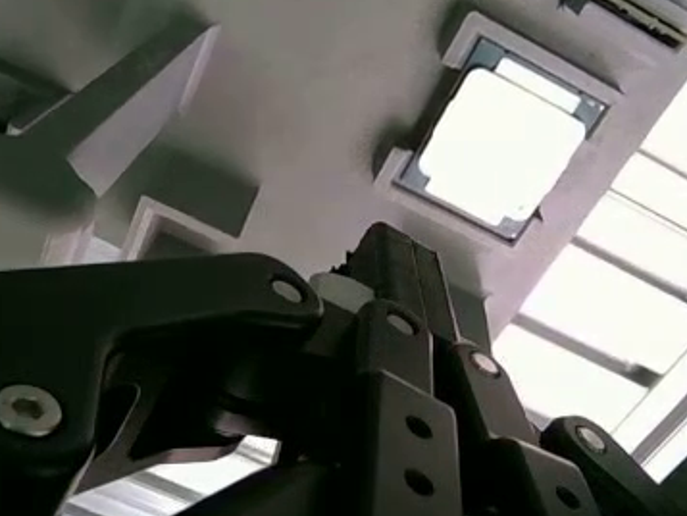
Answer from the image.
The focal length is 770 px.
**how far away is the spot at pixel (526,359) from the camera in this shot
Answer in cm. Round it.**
31 centimeters

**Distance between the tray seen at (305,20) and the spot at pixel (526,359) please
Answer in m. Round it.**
0.16 meters

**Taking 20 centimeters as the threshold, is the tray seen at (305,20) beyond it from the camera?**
yes

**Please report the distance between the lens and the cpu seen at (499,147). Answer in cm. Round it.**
25 centimeters

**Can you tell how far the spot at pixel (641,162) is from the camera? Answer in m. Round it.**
0.27 meters

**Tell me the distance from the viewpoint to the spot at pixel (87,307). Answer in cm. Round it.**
9 centimeters

